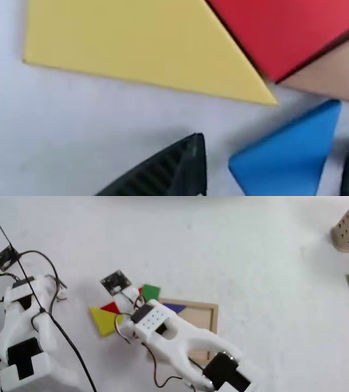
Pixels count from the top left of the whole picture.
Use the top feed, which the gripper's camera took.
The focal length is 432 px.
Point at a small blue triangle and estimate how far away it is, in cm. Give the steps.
Location: (292, 169)
Edges: (229, 159), (318, 184)
Span in pixels = √((318 - 229)² + (184 - 159)²) = 92 px
Real span ≈ 2.4 cm
Depth = focal length · real span / span in pixels = 432 · 2.4 / 92 = 11.3 cm
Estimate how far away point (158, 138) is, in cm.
12.0
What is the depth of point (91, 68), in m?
0.11
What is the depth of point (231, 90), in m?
0.11
